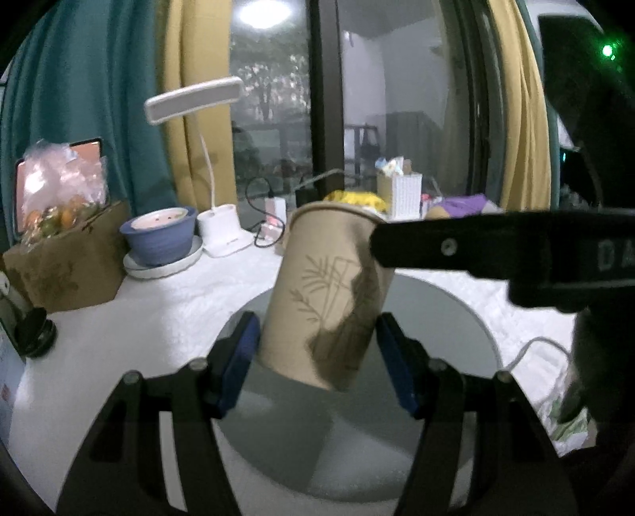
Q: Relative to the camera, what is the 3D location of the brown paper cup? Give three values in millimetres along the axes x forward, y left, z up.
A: 104, -6, -15
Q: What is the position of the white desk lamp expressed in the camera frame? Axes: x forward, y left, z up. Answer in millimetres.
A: 481, 192, 41
